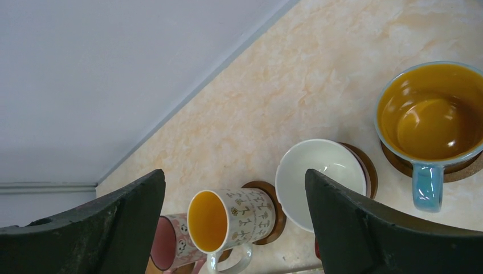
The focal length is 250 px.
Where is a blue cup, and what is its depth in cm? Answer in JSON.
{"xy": [428, 119], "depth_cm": 29.1}
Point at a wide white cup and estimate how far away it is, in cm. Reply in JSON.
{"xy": [320, 154], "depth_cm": 33.2}
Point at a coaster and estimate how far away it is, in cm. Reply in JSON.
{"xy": [260, 185], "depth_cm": 44.1}
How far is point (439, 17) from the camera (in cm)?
30.9
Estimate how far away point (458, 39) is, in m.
0.294
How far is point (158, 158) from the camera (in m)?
0.682
